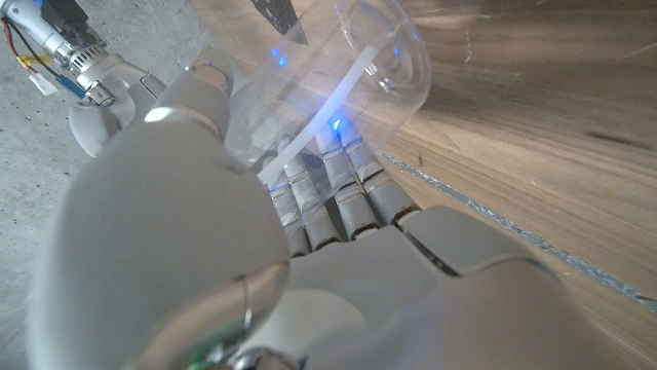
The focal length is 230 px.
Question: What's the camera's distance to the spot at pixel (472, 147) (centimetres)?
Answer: 19.7cm.

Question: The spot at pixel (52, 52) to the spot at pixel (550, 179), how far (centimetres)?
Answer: 49.4cm.

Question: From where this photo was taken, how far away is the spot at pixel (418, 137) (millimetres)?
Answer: 250mm.

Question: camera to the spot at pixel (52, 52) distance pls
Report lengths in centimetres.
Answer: 26.1cm.

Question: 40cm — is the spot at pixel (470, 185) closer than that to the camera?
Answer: Yes.

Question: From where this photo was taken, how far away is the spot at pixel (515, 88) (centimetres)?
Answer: 13.6cm.

